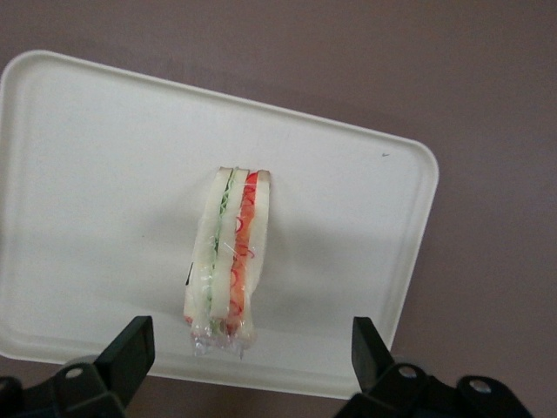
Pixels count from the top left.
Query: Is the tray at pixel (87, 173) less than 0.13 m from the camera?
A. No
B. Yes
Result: A.
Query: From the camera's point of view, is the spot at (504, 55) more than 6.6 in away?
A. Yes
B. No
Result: A.
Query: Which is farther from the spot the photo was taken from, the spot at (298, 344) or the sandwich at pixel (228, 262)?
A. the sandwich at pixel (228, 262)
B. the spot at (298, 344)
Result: B.
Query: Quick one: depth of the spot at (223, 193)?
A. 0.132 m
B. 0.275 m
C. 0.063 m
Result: B.
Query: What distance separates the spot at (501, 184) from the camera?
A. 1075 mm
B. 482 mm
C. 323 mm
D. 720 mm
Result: C.
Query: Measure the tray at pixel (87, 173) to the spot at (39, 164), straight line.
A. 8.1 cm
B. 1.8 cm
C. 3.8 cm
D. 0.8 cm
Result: C.
